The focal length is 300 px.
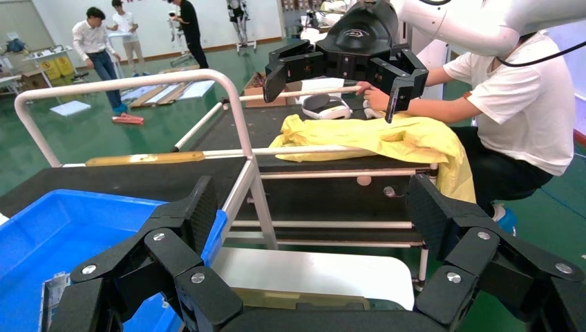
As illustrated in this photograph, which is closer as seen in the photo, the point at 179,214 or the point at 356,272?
the point at 179,214

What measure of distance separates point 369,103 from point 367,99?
19 millimetres

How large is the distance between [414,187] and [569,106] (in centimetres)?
98.9

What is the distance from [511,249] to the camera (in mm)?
100

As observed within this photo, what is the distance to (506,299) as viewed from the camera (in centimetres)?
10.0

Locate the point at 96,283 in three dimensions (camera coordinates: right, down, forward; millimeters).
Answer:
(-57, 33, 86)

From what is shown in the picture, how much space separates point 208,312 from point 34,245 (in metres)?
0.672

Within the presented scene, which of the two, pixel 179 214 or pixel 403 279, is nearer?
pixel 179 214

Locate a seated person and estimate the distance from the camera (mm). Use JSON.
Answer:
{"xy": [526, 104], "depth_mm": 811}

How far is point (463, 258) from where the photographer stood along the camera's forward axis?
0.092 m

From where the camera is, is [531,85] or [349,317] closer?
[349,317]

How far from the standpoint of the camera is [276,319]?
71 millimetres

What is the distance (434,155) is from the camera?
0.863 m

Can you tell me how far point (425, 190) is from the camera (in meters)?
0.137

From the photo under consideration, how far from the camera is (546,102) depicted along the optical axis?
32.02 inches

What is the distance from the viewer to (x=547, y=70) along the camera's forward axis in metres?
0.773

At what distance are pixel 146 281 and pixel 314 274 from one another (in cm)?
72.3

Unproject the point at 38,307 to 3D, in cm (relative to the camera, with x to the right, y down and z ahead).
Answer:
(-39.1, 21.1, 45.7)
